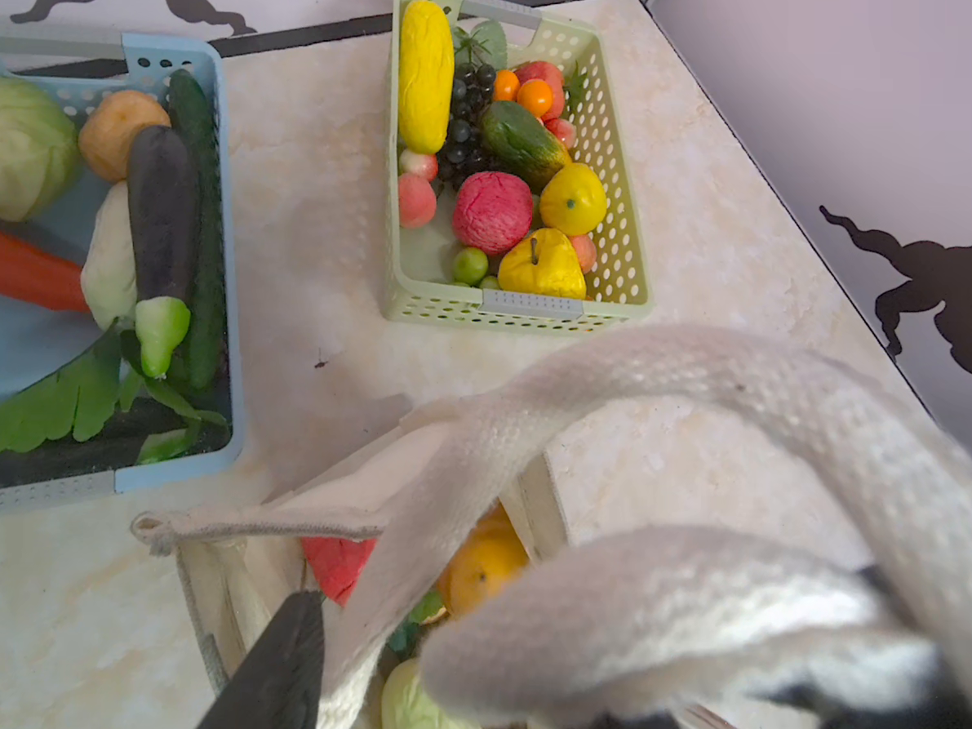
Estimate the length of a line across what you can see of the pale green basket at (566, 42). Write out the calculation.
Physical size ≈ 21.0 cm
Edges: (388, 154), (623, 160)
Apparent size = √((623 - 388)² + (160 - 154)²) = 235 px
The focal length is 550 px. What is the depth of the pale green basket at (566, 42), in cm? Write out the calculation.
Distance from the camera = focal length · physical size / apparent size = 550 · 21.0 / 235 = 49.1 cm
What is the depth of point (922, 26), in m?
0.542
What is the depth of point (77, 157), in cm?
38.8
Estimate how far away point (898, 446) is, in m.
0.065
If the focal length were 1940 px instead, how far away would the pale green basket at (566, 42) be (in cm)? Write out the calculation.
Distance from the camera = focal length · physical size / apparent size = 1940 · 21.0 / 235 = 173.4 cm
